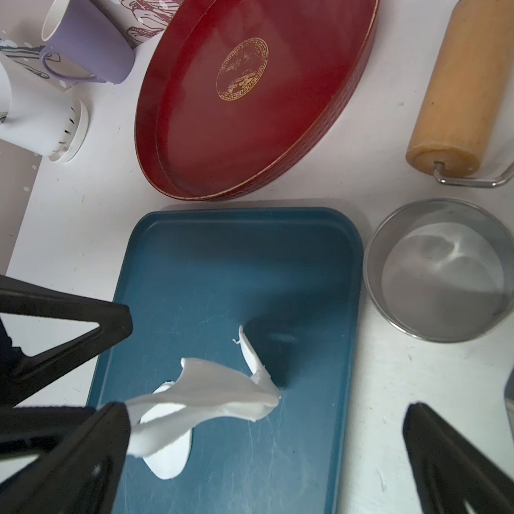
Would moving the gripper 8 centimeters in its pointing direction leave it still before the wooden rolling pin at (464, 55)?
Yes
You're trying to reach the wooden rolling pin at (464, 55). Move left or right?
right
